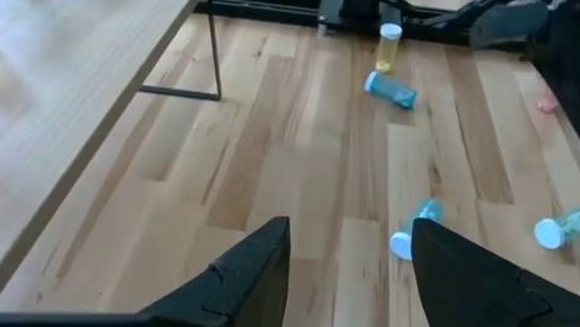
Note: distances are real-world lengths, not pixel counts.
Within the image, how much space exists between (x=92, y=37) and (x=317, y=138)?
0.775ft

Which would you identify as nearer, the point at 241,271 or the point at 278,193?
the point at 241,271

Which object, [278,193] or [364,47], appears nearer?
[278,193]

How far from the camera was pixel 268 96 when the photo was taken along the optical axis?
1.639 feet

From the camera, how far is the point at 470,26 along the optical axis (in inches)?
22.51

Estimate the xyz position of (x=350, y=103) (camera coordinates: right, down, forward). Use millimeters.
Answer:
(76, -74, 492)

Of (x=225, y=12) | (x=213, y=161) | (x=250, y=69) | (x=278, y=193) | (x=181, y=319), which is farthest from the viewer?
(x=225, y=12)

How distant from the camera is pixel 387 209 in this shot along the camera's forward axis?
0.39 m

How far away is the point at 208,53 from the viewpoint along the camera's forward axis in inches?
22.03

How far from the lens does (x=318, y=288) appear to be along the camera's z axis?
1.087 feet

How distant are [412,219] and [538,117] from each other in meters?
0.25

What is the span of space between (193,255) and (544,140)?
0.42m

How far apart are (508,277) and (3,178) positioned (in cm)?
24.1

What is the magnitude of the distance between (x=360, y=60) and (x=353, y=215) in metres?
0.27

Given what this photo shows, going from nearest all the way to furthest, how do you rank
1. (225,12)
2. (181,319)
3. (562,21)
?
1. (181,319)
2. (562,21)
3. (225,12)

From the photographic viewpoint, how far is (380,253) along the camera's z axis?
353 millimetres

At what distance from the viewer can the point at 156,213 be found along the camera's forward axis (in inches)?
14.95

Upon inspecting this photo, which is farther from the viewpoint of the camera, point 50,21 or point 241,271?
point 50,21

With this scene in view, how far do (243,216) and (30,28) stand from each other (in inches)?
8.83

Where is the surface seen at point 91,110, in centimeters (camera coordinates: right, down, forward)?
(-12.2, -3.3, 25.7)

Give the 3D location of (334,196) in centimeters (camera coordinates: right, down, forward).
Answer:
(4.5, 3.3, 39.6)

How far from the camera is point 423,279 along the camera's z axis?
3.73 inches

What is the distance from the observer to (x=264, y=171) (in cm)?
41.6
